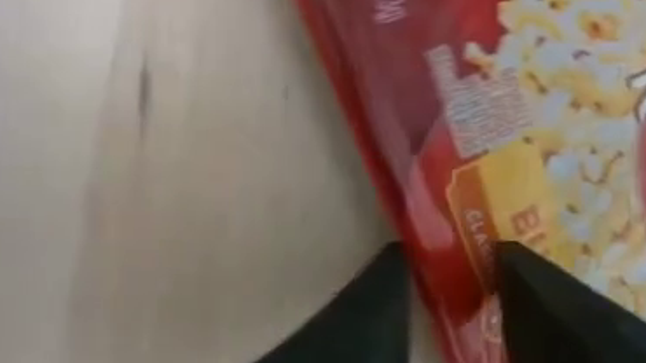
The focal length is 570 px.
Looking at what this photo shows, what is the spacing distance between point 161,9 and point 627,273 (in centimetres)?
10.0

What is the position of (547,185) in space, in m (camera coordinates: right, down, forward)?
(0.042, 0.001, 0.101)

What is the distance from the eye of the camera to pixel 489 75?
0.10m

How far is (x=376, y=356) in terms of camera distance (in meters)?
0.06

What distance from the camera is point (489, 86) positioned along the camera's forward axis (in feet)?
0.32

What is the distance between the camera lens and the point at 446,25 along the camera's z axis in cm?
9.5

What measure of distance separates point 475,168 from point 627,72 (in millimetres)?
38

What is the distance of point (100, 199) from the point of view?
98 millimetres

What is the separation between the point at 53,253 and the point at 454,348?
2.73 inches

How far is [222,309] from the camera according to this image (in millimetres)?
105

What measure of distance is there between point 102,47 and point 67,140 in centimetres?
1.6

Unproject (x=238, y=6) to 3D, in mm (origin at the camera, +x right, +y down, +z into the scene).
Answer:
(-14, -31, 101)

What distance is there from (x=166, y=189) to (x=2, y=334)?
0.107 feet

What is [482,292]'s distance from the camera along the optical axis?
102 millimetres

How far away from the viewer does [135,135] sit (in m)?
0.10

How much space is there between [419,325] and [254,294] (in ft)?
0.11

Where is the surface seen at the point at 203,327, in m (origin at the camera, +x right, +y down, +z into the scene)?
(-0.020, 0.026, 0.104)

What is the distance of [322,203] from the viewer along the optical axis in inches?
4.25
